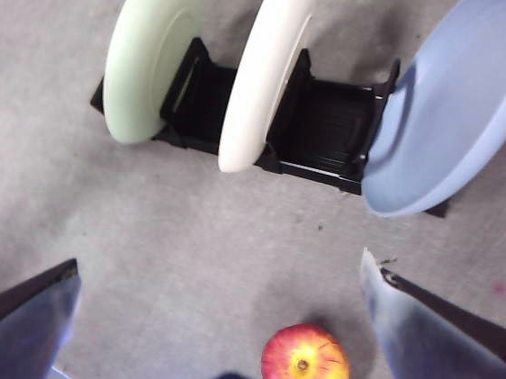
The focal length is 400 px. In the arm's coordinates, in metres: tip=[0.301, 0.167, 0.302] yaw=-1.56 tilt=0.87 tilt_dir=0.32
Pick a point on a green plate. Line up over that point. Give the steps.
Green plate: at (150, 58)
Going straight down, the gripper lands at: (328, 345)
Gap right in the image ≈ -0.130 m
Gap up in the image ≈ 0.260 m
Image right, in the arm's axes = (cos(yaw), sin(yaw)) = (cos(-1.56), sin(-1.56)) = (0.011, -1.000)
Image up, in the arm's axes = (-sin(yaw), cos(yaw)) = (1.000, 0.011)
Move = gap right × image right + gap up × image up = -0.130 × (0.011, -1.000) + 0.260 × (1.000, 0.011) = (0.259, 0.133) m
New position = tip + move = (0.301, 0.167) + (0.259, 0.133) = (0.560, 0.300) m
Length of the move = √(0.259² + 0.133²) = 0.291 m
Lined up before the move (within 0.02 m)? 0.291 ≥ 0.02, so no
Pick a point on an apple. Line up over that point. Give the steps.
Apple: at (305, 367)
Going straight down, the gripper lands at: (328, 345)
Gap right in the image ≈ 0.033 m (as if seen from straight overhead; perspective puts the point's pixel left of the landing spot)
Gap up in the image ≈ -0.031 m
Image right, in the arm's axes = (cos(yaw), sin(yaw)) = (cos(-1.56), sin(-1.56)) = (0.011, -1.000)
Image up, in the arm's axes = (-sin(yaw), cos(yaw)) = (1.000, 0.011)
Move = gap right × image right + gap up × image up = 0.033 × (0.011, -1.000) + (-0.031) × (1.000, 0.011) = (-0.031, -0.033) m
New position = tip + move = (0.301, 0.167) + (-0.031, -0.033) = (0.270, 0.134) m
Length of the move = √((-0.031)² + (-0.033)²) = 0.045 m
Lined up before the move (within 0.02 m)? 0.045 ≥ 0.02, so no
